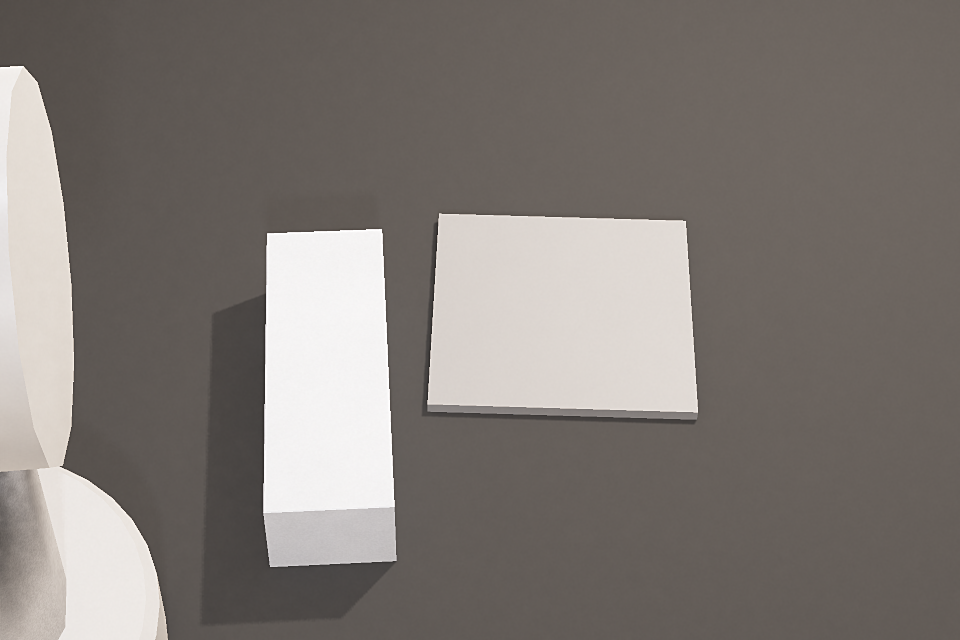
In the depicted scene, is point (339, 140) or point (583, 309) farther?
point (339, 140)

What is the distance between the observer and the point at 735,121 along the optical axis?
0.832 metres

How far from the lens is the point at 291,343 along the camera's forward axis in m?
0.696

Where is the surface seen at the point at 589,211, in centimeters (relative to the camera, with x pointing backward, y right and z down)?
(-79.3, 4.6, -4.6)

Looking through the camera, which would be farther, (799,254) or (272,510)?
(799,254)

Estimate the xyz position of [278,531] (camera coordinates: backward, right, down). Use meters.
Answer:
(-0.654, -0.070, 0.074)

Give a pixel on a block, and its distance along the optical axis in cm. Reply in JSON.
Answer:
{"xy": [327, 401], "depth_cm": 67.8}

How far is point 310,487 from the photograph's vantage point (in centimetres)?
65.2

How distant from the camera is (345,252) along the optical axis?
0.728m

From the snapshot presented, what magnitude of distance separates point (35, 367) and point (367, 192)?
0.337 meters

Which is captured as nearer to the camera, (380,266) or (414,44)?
(380,266)

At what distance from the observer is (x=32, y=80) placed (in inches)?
19.92

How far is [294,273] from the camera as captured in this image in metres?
0.720

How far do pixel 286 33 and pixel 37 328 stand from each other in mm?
409

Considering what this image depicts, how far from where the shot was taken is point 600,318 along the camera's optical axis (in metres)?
0.746

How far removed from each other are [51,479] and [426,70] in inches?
11.44

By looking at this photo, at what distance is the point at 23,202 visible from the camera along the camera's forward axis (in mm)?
475

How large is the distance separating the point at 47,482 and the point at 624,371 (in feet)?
0.732
